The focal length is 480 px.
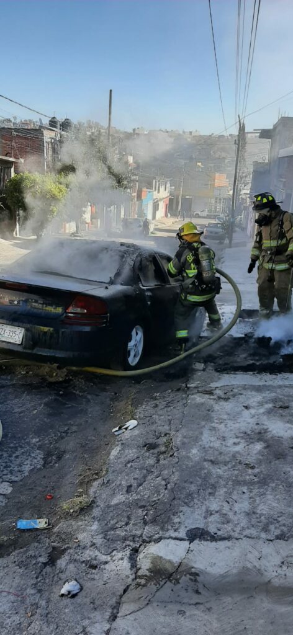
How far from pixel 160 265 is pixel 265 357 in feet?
5.24

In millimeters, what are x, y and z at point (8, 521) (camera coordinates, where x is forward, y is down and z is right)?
(2615, 1122, -757)

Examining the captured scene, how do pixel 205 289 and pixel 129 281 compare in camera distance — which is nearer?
pixel 129 281

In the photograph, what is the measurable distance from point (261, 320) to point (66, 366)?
131 inches

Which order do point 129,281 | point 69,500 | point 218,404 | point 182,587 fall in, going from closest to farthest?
point 182,587, point 69,500, point 218,404, point 129,281

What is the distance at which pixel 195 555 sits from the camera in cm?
231

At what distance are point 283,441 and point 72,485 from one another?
1.45 metres

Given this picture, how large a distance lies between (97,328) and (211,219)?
198ft

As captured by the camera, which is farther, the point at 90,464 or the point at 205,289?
the point at 205,289

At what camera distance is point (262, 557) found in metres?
2.29

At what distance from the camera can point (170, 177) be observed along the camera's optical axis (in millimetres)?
71875

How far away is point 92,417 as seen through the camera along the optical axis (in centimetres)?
392

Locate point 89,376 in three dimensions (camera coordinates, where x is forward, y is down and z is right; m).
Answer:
(4.68, 0.58, -0.56)

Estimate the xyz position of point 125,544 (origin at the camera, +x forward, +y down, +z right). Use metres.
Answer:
(2.41, 1.14, -0.11)

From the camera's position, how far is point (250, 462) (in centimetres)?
308

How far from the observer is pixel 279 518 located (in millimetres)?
2549

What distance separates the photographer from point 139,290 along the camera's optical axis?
15.9 feet

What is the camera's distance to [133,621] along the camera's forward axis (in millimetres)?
1979

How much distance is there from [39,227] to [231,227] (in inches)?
560

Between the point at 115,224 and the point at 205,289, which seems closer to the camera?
the point at 205,289

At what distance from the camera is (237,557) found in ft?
7.54

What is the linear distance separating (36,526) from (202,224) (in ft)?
170

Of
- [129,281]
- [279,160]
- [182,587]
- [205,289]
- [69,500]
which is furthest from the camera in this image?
[279,160]
